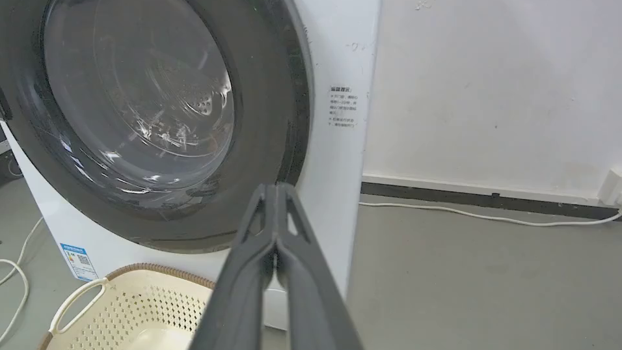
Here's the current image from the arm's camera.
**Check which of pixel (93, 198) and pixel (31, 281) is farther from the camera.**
Pixel (31, 281).

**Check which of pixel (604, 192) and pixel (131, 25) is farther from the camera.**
Pixel (604, 192).

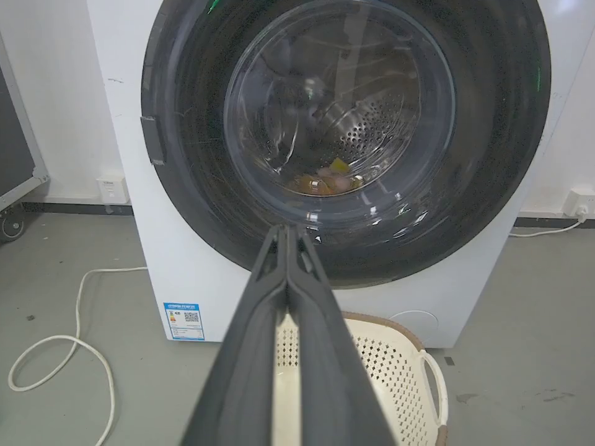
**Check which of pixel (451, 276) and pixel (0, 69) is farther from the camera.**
Pixel (0, 69).

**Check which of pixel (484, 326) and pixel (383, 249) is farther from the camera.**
Pixel (484, 326).

